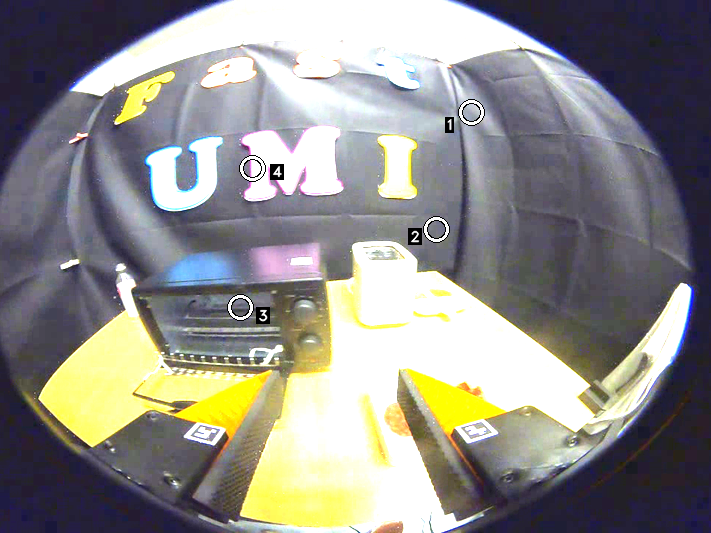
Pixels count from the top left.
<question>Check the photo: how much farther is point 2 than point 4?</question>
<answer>29.1 centimetres</answer>
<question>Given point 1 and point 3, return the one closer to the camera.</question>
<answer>Point 3</answer>
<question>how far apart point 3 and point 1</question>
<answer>132.4 centimetres</answer>
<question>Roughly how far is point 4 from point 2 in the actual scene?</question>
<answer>81.9 centimetres</answer>
